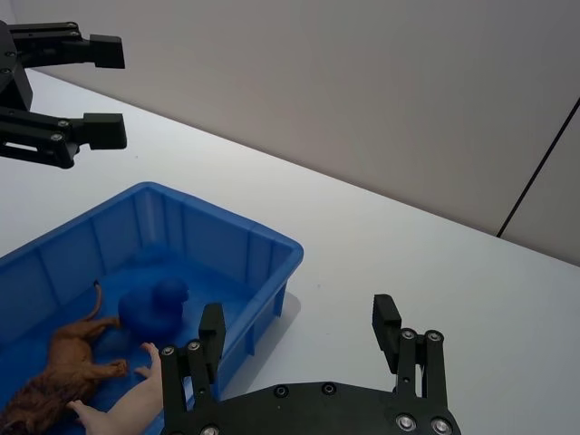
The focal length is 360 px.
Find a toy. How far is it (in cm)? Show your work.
Location: (149, 312)
Endpoints: (148, 288), (165, 337)
Apparent size = √((165 − 148)² + (337 − 288)²) = 52 px
Real size ≈ 4.5 cm
Distance = focal length × real size / apparent size = 360 × 4.5 / 52 = 31.2 cm
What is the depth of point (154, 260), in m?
0.358
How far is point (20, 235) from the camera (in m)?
0.376
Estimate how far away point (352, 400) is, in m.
0.102
